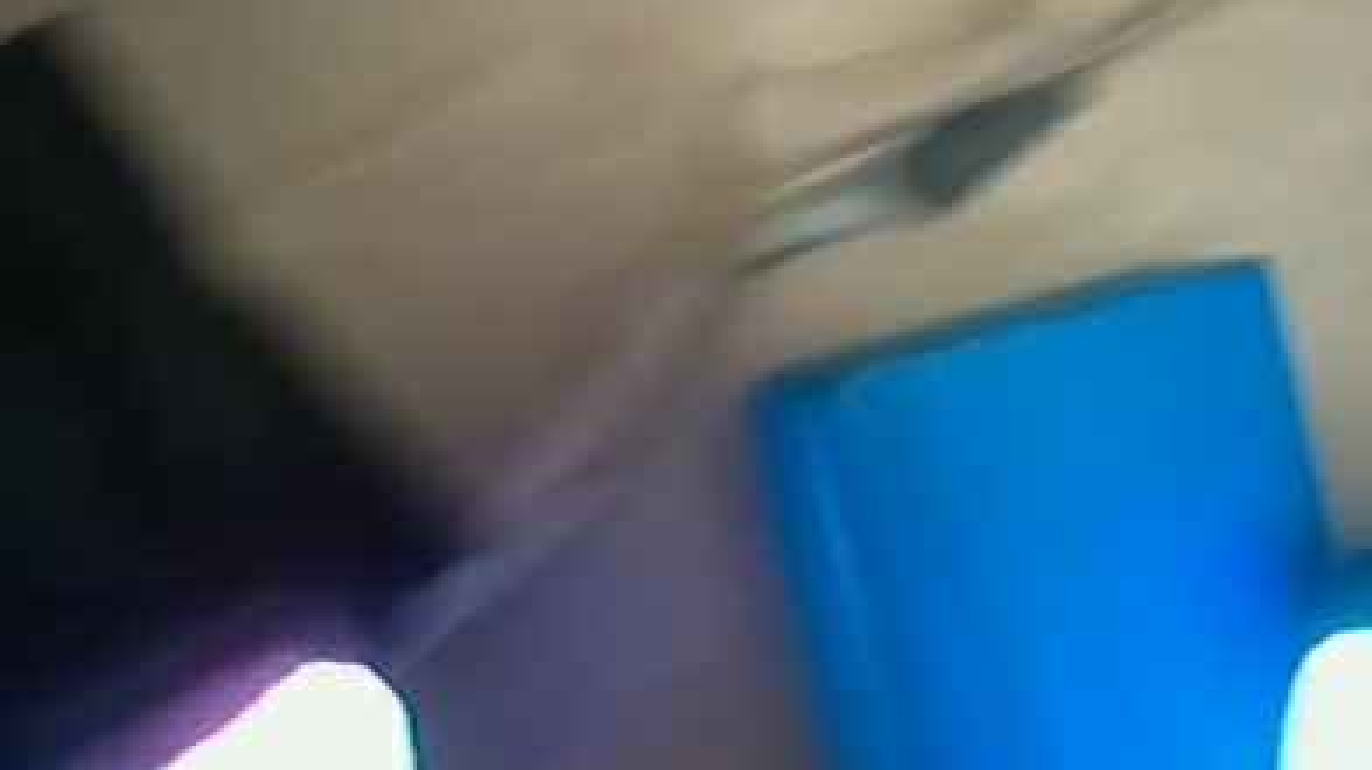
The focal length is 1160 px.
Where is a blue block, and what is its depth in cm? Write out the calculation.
Position in the image: (1044, 512)
Endpoints: (830, 750), (1294, 662)
Size in pixels = √((1294 - 830)² + (750 - 662)²) = 472 px
Real size ≈ 2.7 cm
Distance = focal length × real size / size in pixels = 1160 × 2.7 / 472 = 6.6 cm
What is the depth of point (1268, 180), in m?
0.08
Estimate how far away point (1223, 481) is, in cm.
6.4
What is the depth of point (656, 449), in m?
0.08
